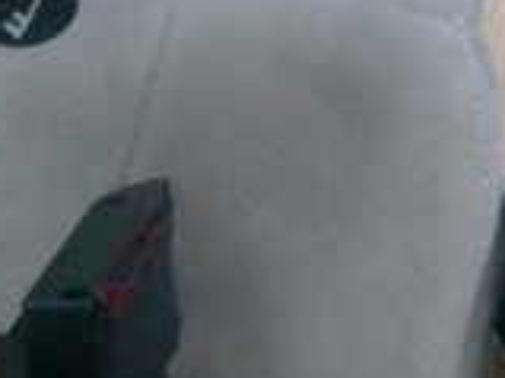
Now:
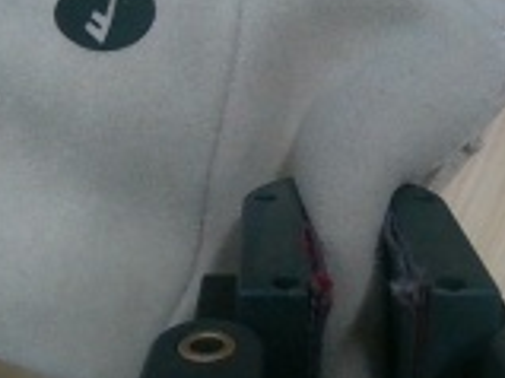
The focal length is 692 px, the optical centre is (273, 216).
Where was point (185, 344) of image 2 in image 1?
on the gripper
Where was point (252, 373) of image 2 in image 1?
on the gripper
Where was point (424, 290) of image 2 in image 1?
on the gripper
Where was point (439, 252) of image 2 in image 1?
on the gripper
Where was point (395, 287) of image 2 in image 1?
on the gripper
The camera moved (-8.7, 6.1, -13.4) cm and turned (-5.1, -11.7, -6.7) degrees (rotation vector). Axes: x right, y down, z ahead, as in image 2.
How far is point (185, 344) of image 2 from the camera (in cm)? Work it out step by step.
Match in image 1: it moves with the camera, so can't triangulate
Estimated depth ≈ 7.3 cm
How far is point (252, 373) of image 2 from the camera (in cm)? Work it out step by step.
Match in image 1: it moves with the camera, so can't triangulate
Estimated depth ≈ 6.8 cm
